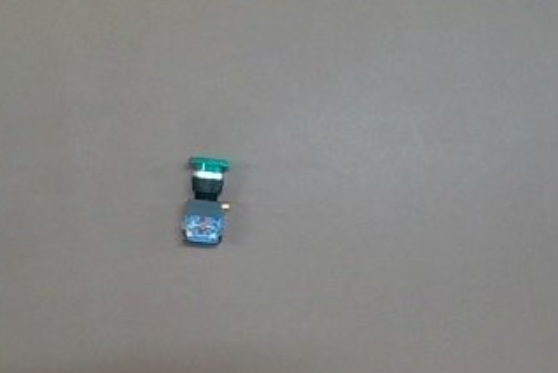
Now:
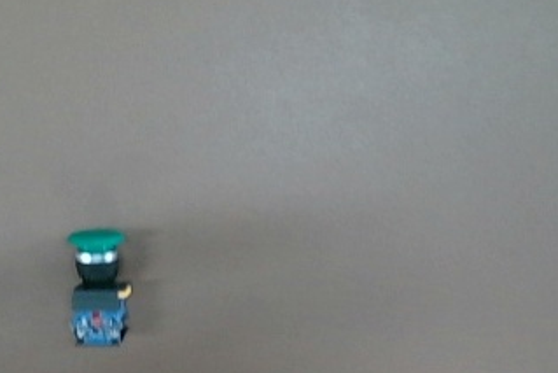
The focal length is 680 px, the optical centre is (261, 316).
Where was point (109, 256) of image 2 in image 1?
[218, 175]
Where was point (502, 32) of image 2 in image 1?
[524, 44]
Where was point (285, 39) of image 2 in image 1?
[366, 33]
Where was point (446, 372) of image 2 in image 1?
[465, 299]
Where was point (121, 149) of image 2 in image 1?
[235, 101]
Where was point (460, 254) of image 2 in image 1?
[482, 207]
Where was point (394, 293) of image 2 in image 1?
[429, 232]
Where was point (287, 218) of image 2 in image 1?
[353, 165]
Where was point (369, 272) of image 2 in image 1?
[412, 213]
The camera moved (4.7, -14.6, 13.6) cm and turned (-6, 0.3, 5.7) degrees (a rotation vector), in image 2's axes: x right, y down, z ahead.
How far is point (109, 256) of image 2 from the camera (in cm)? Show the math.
In image 1: (218, 175)
Lens distortion: small
Without the rotation = (218, 175) rotated by (6, -0.3, -5.7) degrees = (195, 104)
Shift in y = 104 - 256 = -152 px
Pixels from centre = 104 - 316 = -212 px
Depth = (focal length * move down - pixels from centre * move ahead) / shift = (680 * (-14.6) - (-212) * 13.6) / (-152) = (-9928 - (-2883.2)) / (-152) = -7044.8 / (-152) = 46.3 cm
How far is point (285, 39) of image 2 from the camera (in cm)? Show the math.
In image 1: (366, 33)
Lens distortion: small
Without the rotation = (366, 33) rotated by (6, -0.3, -5.7) degrees = (334, -64)
Shift in y = -64 - 39 = -103 px
Pixels from centre = -64 - 316 = -380 px
Depth = (focal length * move down - pixels from centre * move ahead) / shift = (680 * (-14.6) - (-380) * 13.6) / (-103) = (-9928 - (-5168)) / (-103) = -4760 / (-103) = 46.2 cm
